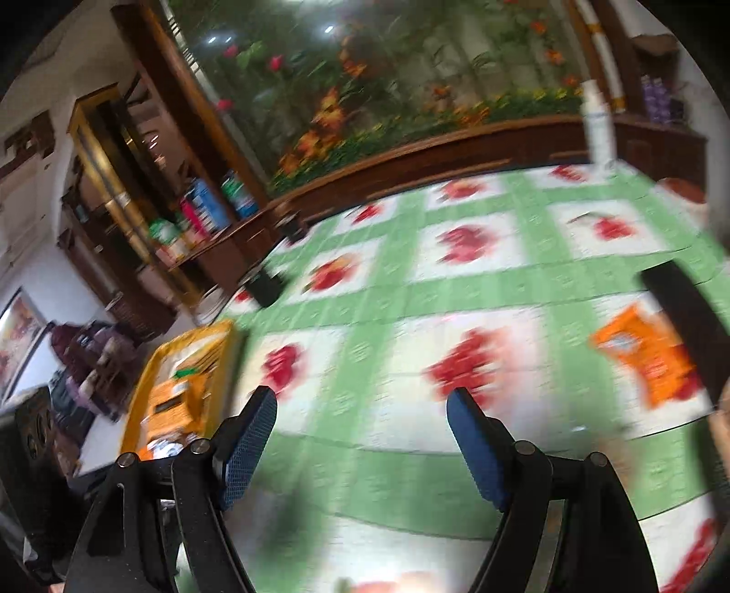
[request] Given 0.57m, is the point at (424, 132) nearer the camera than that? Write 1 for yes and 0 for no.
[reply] 0
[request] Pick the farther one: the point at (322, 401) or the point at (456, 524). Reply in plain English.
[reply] When the point at (322, 401) and the point at (456, 524) are compared by camera distance, the farther is the point at (322, 401).
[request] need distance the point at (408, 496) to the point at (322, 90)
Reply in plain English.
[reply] The distance separating the point at (408, 496) and the point at (322, 90) is roughly 1.381m.
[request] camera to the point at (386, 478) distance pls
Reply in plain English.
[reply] From the viewpoint of this photo, the point at (386, 478) is 0.176m away.
